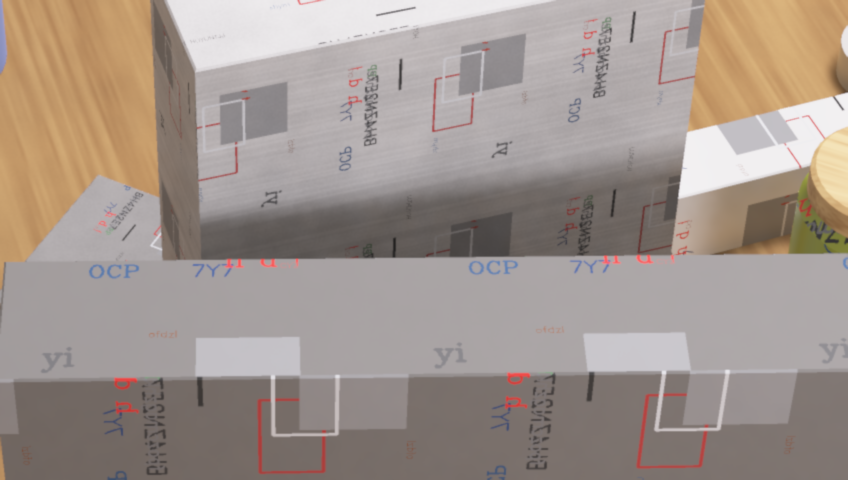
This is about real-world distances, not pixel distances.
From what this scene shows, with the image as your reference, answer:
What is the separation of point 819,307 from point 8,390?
278 millimetres

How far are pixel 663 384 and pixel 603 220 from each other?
144 millimetres

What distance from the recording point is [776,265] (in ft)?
3.22

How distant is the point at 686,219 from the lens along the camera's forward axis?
125.7 cm

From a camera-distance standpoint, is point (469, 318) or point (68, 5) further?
point (68, 5)

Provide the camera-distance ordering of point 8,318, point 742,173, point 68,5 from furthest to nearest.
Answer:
point 68,5 → point 742,173 → point 8,318

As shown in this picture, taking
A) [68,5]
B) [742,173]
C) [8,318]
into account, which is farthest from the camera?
[68,5]

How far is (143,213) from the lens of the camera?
124.8 centimetres

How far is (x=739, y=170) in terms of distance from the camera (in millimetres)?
1258

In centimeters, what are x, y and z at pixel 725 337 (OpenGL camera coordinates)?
(10.3, -3.3, -95.7)

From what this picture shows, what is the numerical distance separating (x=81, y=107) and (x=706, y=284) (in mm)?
454

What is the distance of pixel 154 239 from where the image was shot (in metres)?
1.24

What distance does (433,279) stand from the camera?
3.190 ft

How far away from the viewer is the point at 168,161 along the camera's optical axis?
1.04 meters

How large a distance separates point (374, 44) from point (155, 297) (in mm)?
116

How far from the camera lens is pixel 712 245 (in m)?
1.28

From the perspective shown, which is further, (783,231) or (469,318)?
(783,231)

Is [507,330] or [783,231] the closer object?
[507,330]

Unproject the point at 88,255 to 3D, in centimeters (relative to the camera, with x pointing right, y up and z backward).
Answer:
(-14.7, -0.7, -122.8)

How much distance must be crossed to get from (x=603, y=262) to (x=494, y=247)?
97mm

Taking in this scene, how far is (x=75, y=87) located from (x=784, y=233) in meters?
0.34

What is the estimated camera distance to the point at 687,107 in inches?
41.46

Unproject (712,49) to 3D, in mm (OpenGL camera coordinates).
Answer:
(142, 94, -1383)
